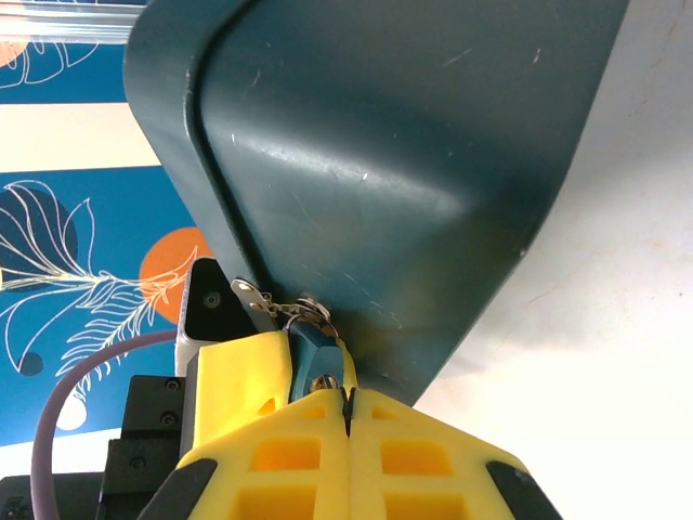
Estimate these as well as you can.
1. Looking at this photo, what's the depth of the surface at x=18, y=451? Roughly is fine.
Roughly 63 cm from the viewpoint.
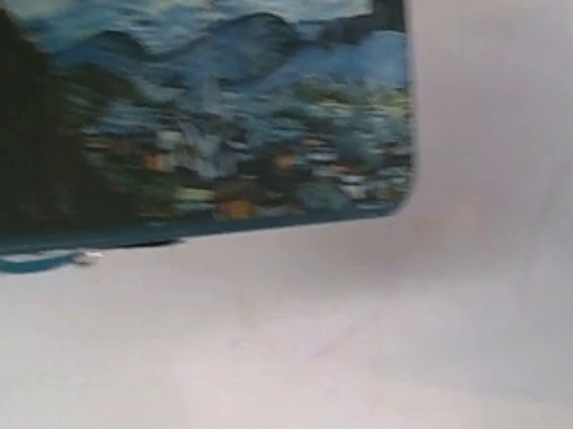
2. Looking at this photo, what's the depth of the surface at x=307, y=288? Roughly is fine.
Roughly 29 cm from the viewpoint.
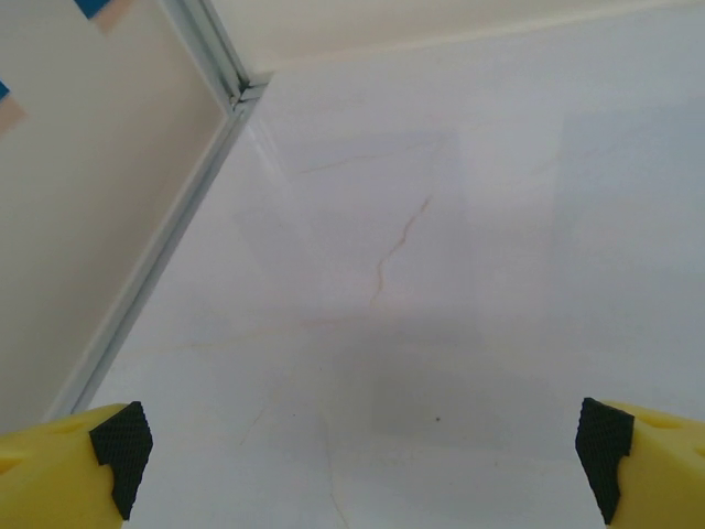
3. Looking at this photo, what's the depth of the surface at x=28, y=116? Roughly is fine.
Roughly 33 cm from the viewpoint.
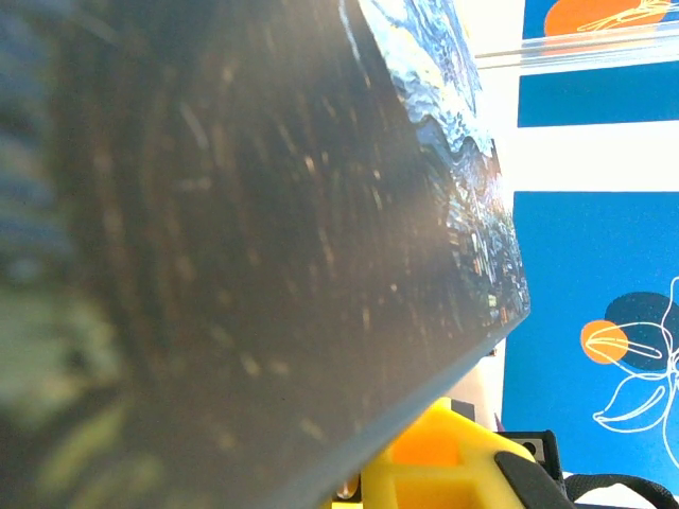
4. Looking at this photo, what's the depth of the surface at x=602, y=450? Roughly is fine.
Roughly 58 cm from the viewpoint.
